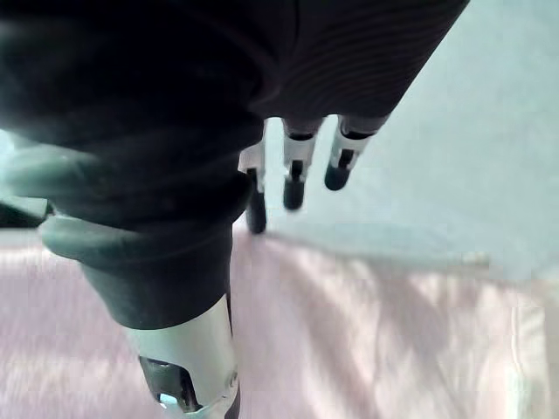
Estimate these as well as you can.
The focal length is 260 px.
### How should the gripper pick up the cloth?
Pinch a loose fold or an edge gently and lift slowly so it doesn't snag or tear.

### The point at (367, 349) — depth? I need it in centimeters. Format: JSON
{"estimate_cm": 18.9}

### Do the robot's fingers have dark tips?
Yes, they do.

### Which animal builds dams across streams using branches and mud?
Beavers build dams from branches and mud.

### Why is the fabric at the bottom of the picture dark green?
It isn't dark green; the fabric is a pale pink.

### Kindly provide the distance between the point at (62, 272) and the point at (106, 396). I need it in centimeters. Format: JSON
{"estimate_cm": 9.4}

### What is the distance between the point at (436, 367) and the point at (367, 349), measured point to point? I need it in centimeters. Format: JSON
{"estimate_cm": 4.9}

